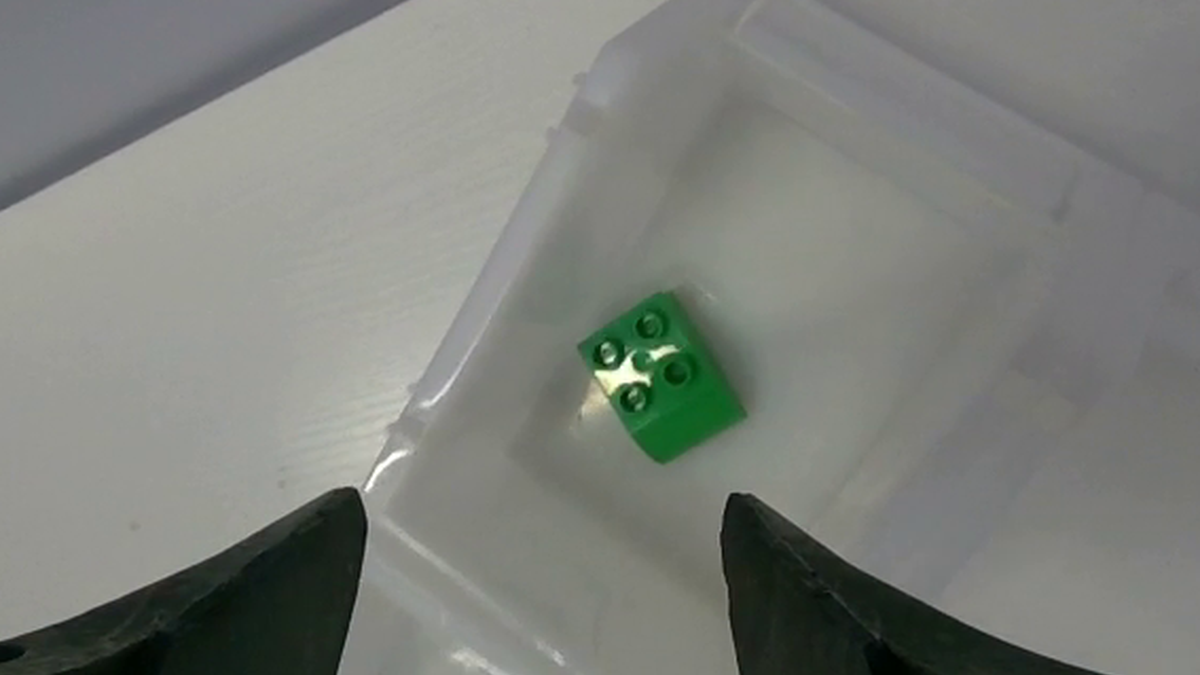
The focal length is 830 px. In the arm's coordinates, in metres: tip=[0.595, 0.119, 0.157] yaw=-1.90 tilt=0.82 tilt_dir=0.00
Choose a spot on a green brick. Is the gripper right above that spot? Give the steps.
Green brick: pixel (648, 358)
Going straight down, the gripper lands at: (677, 431)
Error right in the image ≈ -0.009 m
Error up in the image ≈ 0.022 m
Image right, in the arm's axes = (cos(yaw), sin(yaw)) = (cos(-1.90), sin(-1.90)) = (-0.323, -0.946)
Image up, in the arm's axes = (-sin(yaw), cos(yaw)) = (0.946, -0.323)
Move = error right · image right + error up · image up = -0.009 · (-0.323, -0.946) + 0.022 · (0.946, -0.323) = (0.024, 0.001) m
New position = tip + move = (0.595, 0.119) + (0.024, 0.001) = (0.619, 0.120) m
Length of the move = √(0.024² + 0.001²) = 0.024 m
Lined up (within 0.02 m)? 0.024 ≥ 0.02, so no
